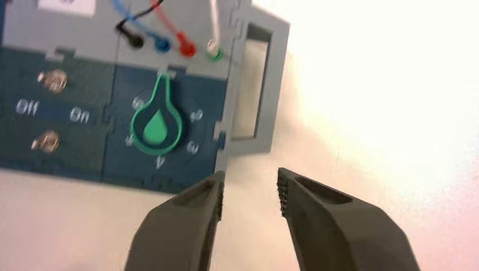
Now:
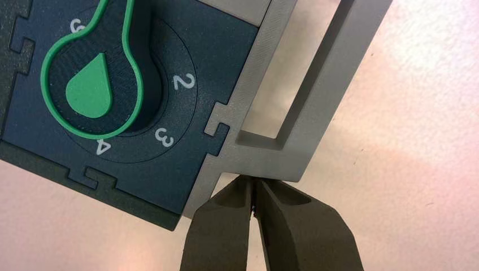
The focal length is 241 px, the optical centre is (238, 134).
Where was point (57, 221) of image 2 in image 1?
[101, 217]
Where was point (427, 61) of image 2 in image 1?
[371, 159]
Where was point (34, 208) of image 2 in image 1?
[86, 205]
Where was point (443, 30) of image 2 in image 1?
[382, 143]
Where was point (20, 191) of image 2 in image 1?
[81, 190]
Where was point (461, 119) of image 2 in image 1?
[387, 199]
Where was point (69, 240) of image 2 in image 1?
[105, 233]
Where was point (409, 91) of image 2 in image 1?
[358, 175]
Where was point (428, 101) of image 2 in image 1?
[369, 183]
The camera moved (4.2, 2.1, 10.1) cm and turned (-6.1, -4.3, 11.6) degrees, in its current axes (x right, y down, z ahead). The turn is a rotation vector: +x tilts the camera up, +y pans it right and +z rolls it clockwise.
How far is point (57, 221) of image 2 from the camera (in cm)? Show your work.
In image 1: (101, 217)
Lens distortion: small
With the camera's turn undone = (101, 217) rotated by (6.1, 4.3, -11.6) degrees = (143, 209)
Shift in x = 143 - 57 = 86 px
Pixels from centre = 143 - 238 = -95 px
Depth = (focal length · move right - pixels from centre · move ahead) / shift = (241 · 4.2 - (-95) · 10.1) / 86 = (1012.2 - (-959.5)) / 86 = 1971.7 / 86 = 22.9 cm
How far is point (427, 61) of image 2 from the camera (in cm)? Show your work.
In image 1: (371, 159)
Lens distortion: small
With the camera's turn undone = (371, 159) rotated by (6.1, 4.3, -11.6) degrees = (395, 104)
Shift in y = 104 - 61 = 43 px
Pixels from centre = 104 - 134 = -30 px
Depth = (focal length · move down - pixels from centre · move ahead) / shift = (241 · 2.1 - (-30) · 10.1) / 43 = (506.1 - (-303)) / 43 = 809.1 / 43 = 18.8 cm
